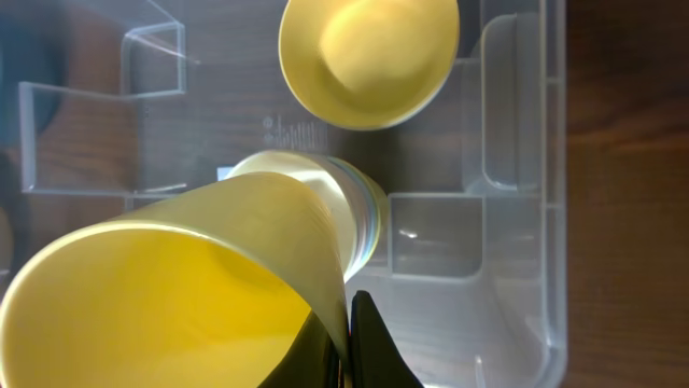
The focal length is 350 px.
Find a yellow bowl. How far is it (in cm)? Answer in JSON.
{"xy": [369, 49], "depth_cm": 26.7}
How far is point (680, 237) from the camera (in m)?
0.24
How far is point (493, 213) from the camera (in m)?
0.27
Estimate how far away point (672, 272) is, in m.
0.24
